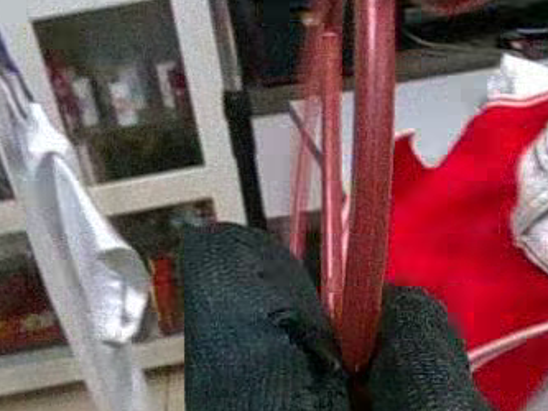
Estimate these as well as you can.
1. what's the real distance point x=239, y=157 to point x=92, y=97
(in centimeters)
56.0 centimeters
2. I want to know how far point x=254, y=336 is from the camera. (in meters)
0.066 meters
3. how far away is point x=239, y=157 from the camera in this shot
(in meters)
0.692 meters
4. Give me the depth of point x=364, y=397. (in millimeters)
73 millimeters
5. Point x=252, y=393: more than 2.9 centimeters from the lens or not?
yes
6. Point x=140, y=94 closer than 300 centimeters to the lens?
yes
